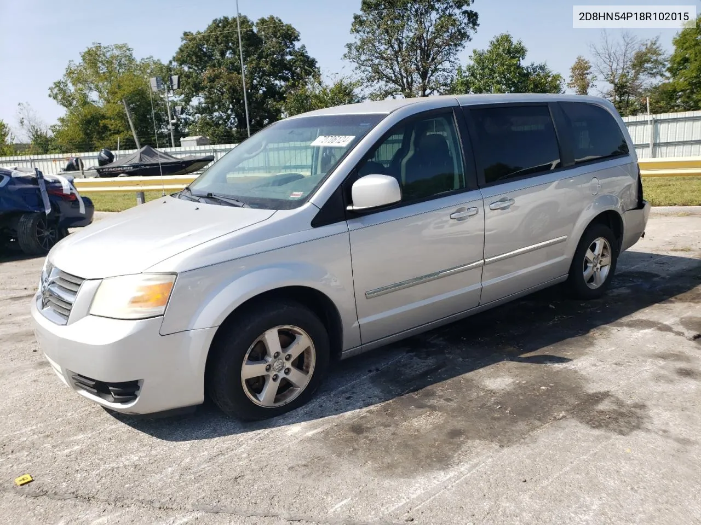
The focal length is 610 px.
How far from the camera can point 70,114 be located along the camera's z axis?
221 feet

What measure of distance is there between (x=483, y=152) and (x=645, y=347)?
1847 millimetres

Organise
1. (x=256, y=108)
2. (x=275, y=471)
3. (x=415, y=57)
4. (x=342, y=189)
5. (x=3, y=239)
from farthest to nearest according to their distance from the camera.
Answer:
(x=256, y=108) → (x=415, y=57) → (x=3, y=239) → (x=342, y=189) → (x=275, y=471)

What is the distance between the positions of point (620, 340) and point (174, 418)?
325 cm

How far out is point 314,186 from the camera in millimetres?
3768

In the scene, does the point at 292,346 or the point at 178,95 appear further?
the point at 178,95

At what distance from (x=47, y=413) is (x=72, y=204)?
7079mm

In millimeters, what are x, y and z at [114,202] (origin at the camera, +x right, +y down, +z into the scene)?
(-6565, -1685, 17078)

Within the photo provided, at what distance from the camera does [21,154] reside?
177 ft

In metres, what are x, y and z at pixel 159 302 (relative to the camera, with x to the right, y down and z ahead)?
(-0.97, 0.21, 3.13)

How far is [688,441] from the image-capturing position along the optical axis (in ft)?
10.3

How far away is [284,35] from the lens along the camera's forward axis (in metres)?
58.9

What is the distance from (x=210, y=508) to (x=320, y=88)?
33254 millimetres

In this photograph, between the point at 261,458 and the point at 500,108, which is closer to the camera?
the point at 261,458

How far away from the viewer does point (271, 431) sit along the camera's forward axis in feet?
11.3

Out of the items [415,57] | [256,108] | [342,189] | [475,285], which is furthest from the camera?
[256,108]

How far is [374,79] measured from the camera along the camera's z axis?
46438 mm

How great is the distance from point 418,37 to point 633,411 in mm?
45042

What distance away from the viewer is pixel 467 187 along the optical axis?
435cm

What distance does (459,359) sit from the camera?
4.38 metres

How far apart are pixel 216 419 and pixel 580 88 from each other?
170 ft

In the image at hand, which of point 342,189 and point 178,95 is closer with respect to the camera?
point 342,189

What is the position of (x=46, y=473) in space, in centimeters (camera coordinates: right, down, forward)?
(-155, 108, 313)
